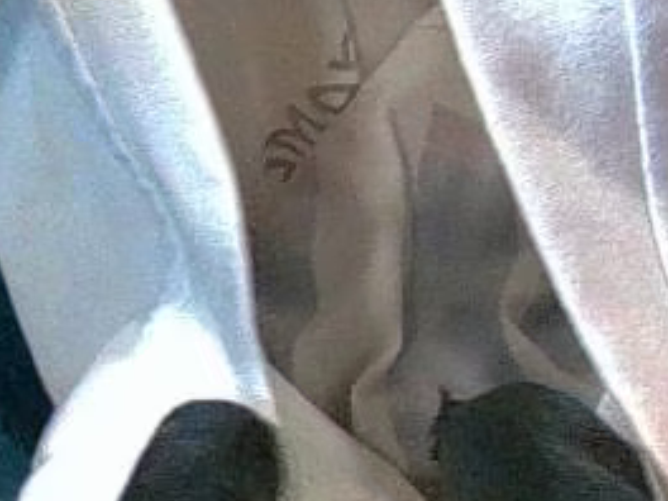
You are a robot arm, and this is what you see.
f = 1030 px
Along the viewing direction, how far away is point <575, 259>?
About 11.0 centimeters.

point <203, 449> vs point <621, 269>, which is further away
Point <621, 269>.

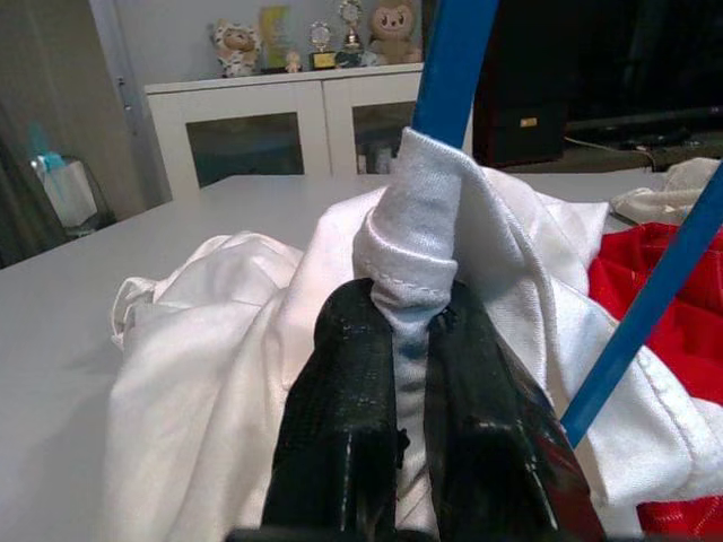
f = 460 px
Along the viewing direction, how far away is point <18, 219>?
About 111.9 centimeters.

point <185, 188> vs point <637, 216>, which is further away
Point <185, 188>.

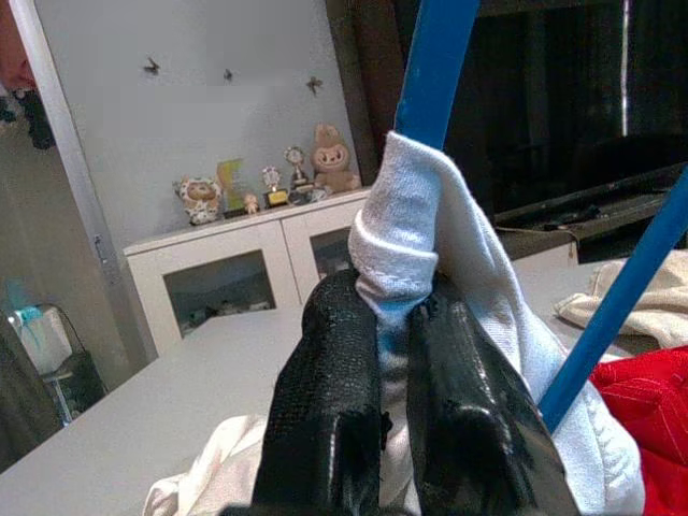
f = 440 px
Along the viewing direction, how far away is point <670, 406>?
About 22.8 centimeters.

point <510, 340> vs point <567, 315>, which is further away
Point <567, 315>.

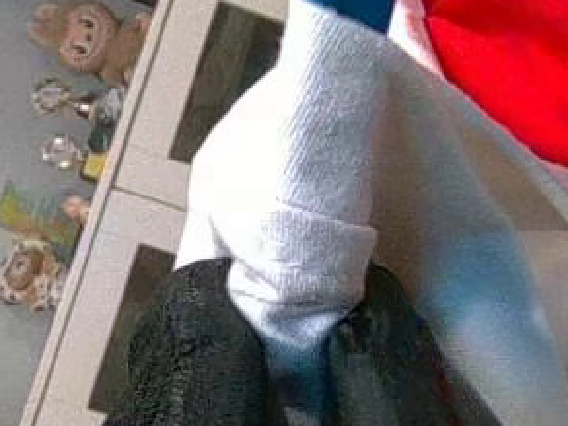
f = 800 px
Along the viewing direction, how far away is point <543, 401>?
About 9.5 centimeters.

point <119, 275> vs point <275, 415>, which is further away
Point <119, 275>.

